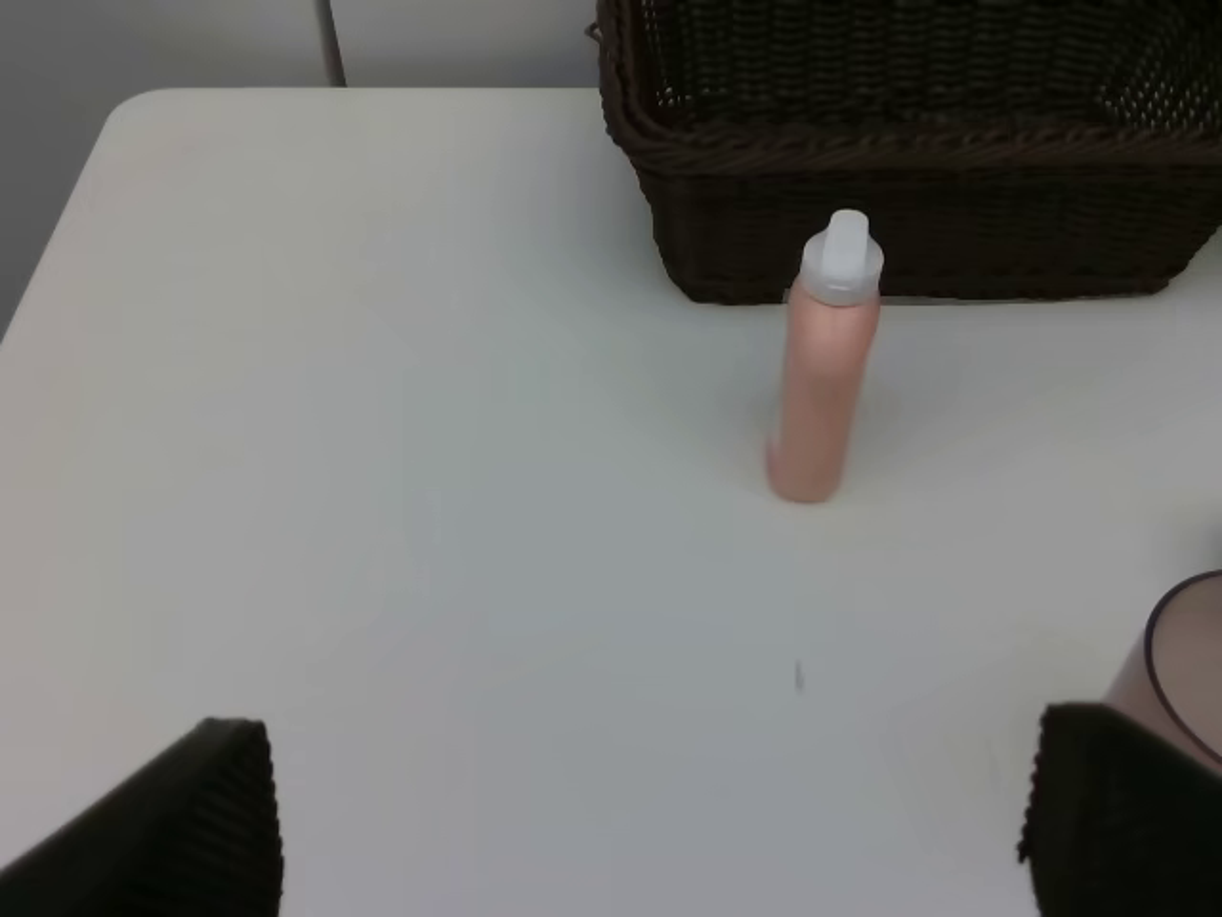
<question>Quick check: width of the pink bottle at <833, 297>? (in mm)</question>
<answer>28 mm or so.</answer>
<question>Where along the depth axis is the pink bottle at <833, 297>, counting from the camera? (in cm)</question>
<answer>Looks like 39.2 cm.</answer>
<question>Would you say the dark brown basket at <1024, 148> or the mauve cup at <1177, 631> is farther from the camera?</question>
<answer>Probably the dark brown basket.</answer>
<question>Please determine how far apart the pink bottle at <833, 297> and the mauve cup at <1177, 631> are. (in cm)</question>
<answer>I get 14.9 cm.</answer>
